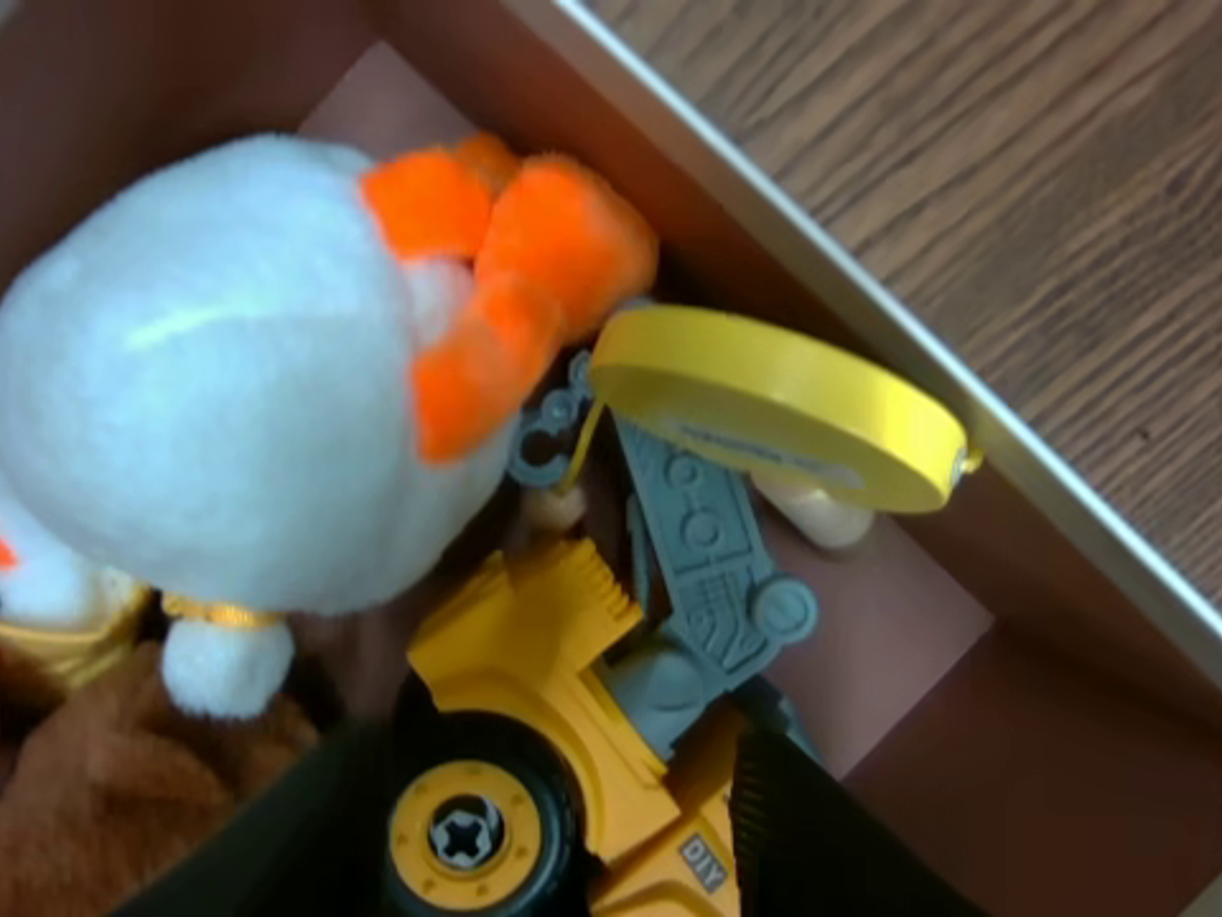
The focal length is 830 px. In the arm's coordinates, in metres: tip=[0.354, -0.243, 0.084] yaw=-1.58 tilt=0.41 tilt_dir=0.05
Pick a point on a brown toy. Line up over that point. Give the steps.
Brown toy: at (138, 775)
Spot straight below the gripper: (564, 668)
Offset right in the picture ≈ -0.065 m
Offset up in the picture ≈ -0.017 m
Picture right, in the arm's axes = (cos(yaw), sin(yaw)) = (cos(-1.58), sin(-1.58)) = (-0.009, -1.000)
Picture up, in the arm's axes = (-sin(yaw), cos(yaw)) = (1.000, -0.009)
Move = offset right × picture right + offset up × picture up = -0.065 × (-0.009, -1.000) + (-0.017) × (1.000, -0.009) = (-0.016, 0.065) m
Target = tip + move = (0.354, -0.243) + (-0.016, 0.065) = (0.338, -0.178) m
Distance to move = √((-0.016)² + 0.065²) = 0.067 m
Lined up to begin with (within 0.02 m)? 0.067 ≥ 0.02, so no
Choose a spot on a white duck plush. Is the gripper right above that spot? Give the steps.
White duck plush: at (268, 352)
Spot straight below the gripper: (564, 668)
Offset right in the picture ≈ -0.039 m
Offset up in the picture ≈ 0.048 m
Picture right, in the arm's axes = (cos(yaw), sin(yaw)) = (cos(-1.58), sin(-1.58)) = (-0.009, -1.000)
Picture up, in the arm's axes = (-sin(yaw), cos(yaw)) = (1.000, -0.009)
Move = offset right × picture right + offset up × picture up = -0.039 × (-0.009, -1.000) + 0.048 × (1.000, -0.009) = (0.048, 0.039) m
Target = tip + move = (0.354, -0.243) + (0.048, 0.039) = (0.402, -0.204) m
Distance to move = √(0.048² + 0.039²) = 0.062 m
Lined up (within 0.02 m)? 0.062 ≥ 0.02, so no
